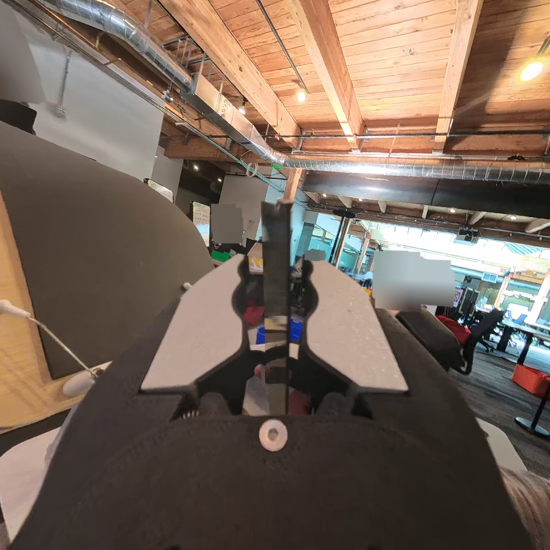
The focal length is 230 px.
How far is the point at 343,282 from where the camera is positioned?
10.2cm

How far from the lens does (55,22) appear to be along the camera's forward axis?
8.959ft

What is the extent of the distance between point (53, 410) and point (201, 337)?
200 millimetres

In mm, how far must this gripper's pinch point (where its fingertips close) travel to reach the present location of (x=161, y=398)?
98

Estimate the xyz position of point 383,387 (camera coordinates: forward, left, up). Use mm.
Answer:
(62, -29, -30)

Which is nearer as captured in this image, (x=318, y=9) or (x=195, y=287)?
(x=195, y=287)

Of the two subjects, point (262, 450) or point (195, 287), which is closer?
point (262, 450)

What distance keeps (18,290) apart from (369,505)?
282 mm

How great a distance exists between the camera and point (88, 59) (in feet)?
10.394

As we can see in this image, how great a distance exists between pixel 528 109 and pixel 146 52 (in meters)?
4.465

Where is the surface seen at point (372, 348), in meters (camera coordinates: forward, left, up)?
(0.072, -0.031, -0.023)

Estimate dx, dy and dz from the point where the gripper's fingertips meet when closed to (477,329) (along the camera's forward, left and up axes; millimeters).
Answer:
(1968, -1851, -512)

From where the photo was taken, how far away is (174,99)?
3437 mm

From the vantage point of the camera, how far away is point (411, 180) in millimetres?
3994

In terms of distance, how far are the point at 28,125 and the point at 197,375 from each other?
69.97 inches

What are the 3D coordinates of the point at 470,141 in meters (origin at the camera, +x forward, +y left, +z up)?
(3.339, -2.824, 1.938)

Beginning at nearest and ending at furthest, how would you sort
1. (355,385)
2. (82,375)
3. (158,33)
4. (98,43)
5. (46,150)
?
(355,385) < (82,375) < (46,150) < (98,43) < (158,33)

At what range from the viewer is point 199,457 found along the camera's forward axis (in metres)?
0.046

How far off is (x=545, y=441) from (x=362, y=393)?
135.60 inches

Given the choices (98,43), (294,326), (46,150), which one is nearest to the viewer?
(46,150)

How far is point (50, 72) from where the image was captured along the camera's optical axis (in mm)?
2965

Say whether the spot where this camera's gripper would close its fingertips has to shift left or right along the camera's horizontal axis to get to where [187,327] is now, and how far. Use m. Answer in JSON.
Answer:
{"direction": "left", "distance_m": 0.031}

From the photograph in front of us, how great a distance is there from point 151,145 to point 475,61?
468.8cm

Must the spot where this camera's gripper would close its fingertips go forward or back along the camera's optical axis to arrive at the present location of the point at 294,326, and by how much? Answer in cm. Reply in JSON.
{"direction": "forward", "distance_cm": 59.0}

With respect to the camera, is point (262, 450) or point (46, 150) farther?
point (46, 150)

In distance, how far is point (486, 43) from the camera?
2.232 m

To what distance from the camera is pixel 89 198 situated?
31.3cm
